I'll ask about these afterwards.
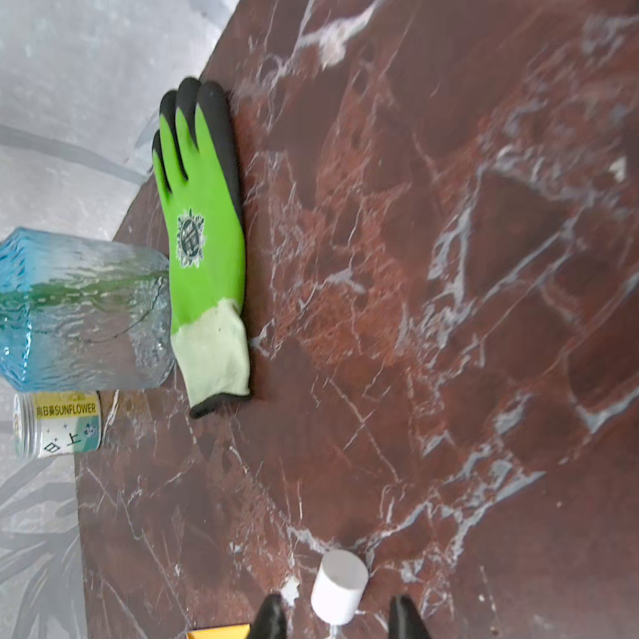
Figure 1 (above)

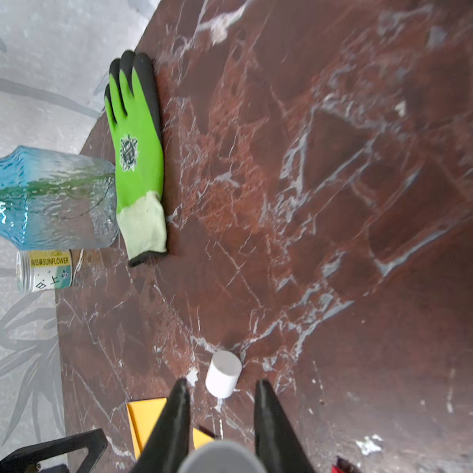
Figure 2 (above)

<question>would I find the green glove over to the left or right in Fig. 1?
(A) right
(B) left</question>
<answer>(B) left</answer>
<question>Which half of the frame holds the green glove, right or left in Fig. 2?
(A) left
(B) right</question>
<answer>(A) left</answer>
